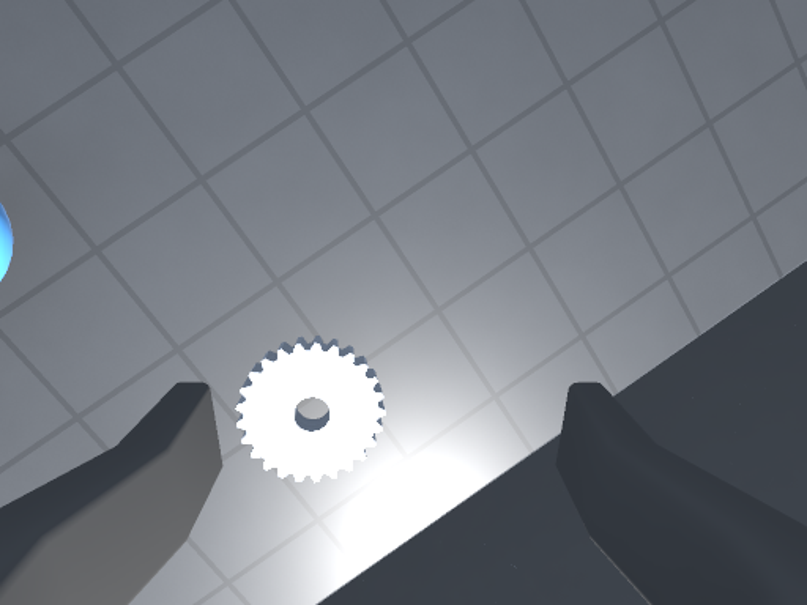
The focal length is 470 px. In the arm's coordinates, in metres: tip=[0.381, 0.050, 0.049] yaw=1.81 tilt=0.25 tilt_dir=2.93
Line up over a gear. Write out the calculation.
Gear: at (298, 432)
Where the gripper would land: (365, 334)
Gap right in the picture ≈ -0.027 m
Gap up in the picture ≈ -0.036 m
Picture right, in the arm's axes = (cos(yaw), sin(yaw)) = (cos(1.81), sin(1.81)) = (-0.237, 0.972)
Picture up, in the arm's axes = (-sin(yaw), cos(yaw)) = (-0.972, -0.237)
Move = gap right × picture right + gap up × picture up = -0.027 × (-0.237, 0.972) + (-0.036) × (-0.972, -0.237) = (0.041, -0.018) m
Target = tip + move = (0.381, 0.050) + (0.041, -0.018) = (0.422, 0.032) m
Distance to move = √(0.041² + (-0.018)²) = 0.045 m
Lined up before moving (within 0.02 m)? 0.045 ≥ 0.02, so no
